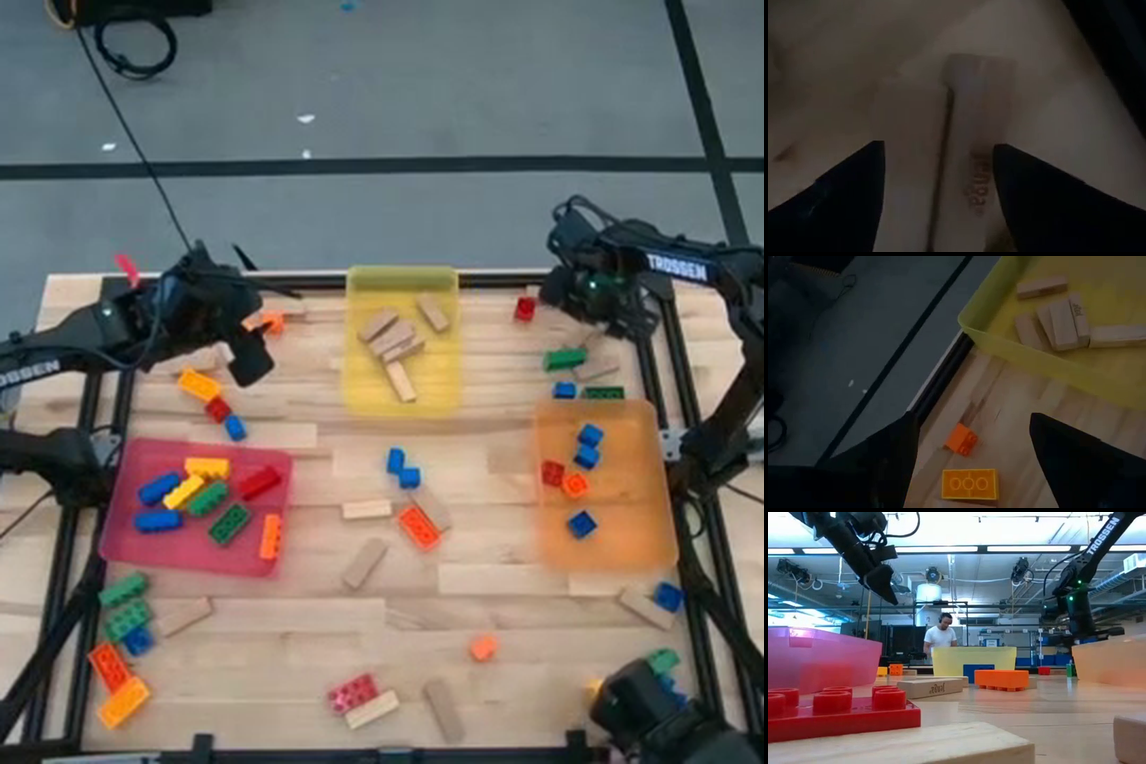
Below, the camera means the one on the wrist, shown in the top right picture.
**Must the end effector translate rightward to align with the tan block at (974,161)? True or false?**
true

